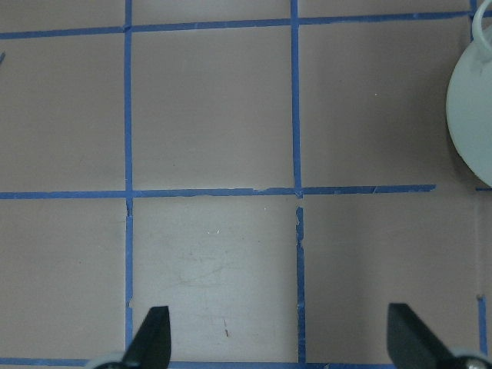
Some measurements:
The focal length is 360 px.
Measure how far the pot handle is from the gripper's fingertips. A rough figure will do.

About 445 millimetres.

